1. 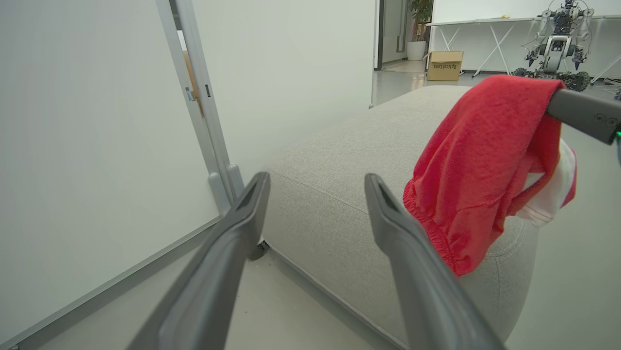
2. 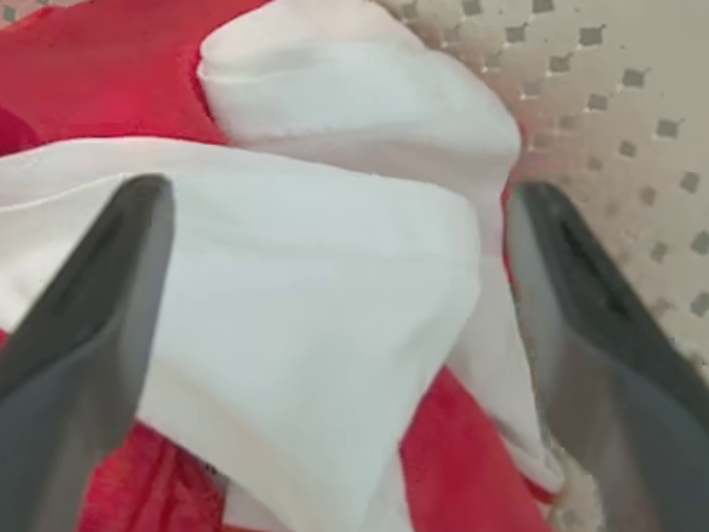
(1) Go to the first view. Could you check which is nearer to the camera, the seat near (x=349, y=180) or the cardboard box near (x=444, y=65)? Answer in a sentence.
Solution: It's the seat.
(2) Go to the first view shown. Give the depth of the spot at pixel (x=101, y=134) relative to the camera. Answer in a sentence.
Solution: I'd estimate 52.3cm.
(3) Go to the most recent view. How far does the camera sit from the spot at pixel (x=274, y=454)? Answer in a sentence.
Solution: That's 17.4cm.
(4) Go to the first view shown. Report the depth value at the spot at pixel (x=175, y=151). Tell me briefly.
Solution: Roughly 65.7cm.
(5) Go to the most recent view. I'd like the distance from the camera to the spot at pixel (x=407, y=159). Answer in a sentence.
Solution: Its depth is about 20.8cm.
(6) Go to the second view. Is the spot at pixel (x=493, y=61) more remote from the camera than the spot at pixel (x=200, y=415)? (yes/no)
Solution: yes
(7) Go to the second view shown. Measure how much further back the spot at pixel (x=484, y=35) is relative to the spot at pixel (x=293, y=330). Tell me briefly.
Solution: 3.3cm more distance.
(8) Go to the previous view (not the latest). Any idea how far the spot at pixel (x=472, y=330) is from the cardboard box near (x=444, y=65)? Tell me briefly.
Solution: Approximately 372.3cm.
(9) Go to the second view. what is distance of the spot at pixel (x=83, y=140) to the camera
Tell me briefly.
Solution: About 17.5cm.
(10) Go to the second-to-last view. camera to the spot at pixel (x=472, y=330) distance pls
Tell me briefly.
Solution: Around 5.0cm.
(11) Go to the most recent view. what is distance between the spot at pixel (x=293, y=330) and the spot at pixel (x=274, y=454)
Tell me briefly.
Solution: About 2.5cm, straight-line.
